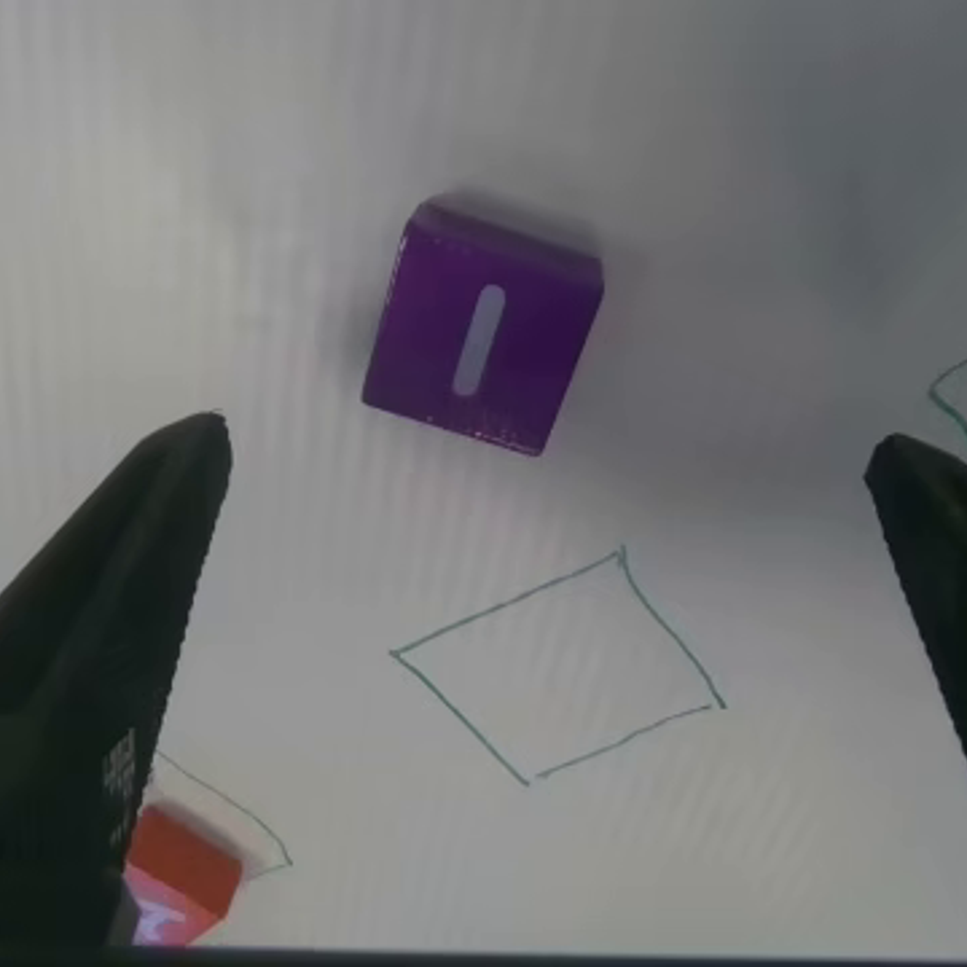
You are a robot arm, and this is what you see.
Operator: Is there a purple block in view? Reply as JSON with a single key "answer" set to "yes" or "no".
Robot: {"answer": "yes"}
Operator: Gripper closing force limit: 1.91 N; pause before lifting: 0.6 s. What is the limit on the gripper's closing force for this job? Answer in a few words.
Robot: 1.91 N
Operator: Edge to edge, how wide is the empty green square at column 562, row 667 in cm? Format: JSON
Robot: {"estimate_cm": 4.9}
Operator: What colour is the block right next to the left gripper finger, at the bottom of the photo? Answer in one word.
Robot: Red
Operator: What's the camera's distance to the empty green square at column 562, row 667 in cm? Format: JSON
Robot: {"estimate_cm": 17.8}
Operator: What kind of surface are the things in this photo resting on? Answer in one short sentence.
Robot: They are on a plain, pale surface with outlines drawn on it.
